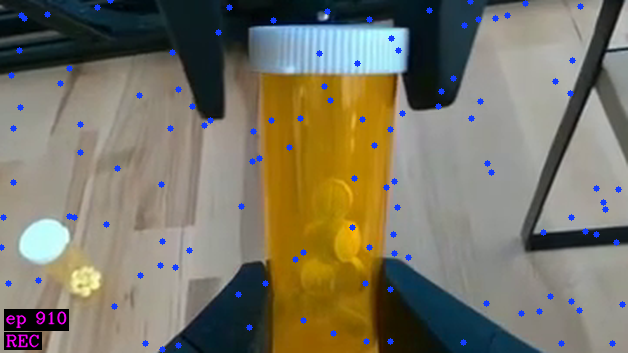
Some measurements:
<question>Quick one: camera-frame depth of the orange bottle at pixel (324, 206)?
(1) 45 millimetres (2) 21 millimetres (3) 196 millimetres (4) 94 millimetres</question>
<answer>(4) 94 millimetres</answer>
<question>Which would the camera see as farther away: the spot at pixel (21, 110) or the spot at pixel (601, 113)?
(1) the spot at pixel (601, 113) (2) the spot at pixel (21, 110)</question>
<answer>(2) the spot at pixel (21, 110)</answer>
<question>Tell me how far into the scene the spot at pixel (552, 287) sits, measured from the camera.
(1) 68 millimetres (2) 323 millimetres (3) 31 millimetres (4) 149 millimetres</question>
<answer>(2) 323 millimetres</answer>
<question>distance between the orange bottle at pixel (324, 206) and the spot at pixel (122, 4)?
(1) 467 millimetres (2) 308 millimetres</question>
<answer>(1) 467 millimetres</answer>
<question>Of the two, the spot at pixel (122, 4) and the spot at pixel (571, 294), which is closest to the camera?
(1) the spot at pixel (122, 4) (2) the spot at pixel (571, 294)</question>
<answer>(2) the spot at pixel (571, 294)</answer>
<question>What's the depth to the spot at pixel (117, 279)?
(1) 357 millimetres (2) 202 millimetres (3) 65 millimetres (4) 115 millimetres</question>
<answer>(1) 357 millimetres</answer>
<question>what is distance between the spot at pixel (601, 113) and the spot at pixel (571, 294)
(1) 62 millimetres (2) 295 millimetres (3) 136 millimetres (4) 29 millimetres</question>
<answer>(3) 136 millimetres</answer>
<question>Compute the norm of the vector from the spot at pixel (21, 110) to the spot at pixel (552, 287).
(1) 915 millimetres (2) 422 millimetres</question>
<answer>(2) 422 millimetres</answer>
